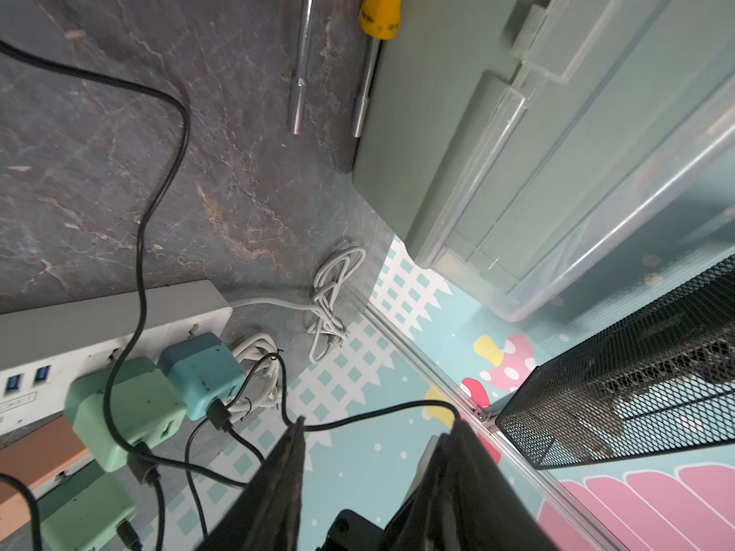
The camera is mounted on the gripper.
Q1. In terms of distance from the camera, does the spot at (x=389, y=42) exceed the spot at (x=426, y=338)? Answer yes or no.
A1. No.

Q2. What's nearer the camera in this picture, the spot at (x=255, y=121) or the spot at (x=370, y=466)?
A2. The spot at (x=255, y=121).

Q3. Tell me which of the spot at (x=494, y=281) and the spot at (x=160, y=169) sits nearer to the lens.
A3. The spot at (x=160, y=169).

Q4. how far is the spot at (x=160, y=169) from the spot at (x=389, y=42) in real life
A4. About 0.168 m.

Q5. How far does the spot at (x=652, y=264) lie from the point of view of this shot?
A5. About 0.393 m.

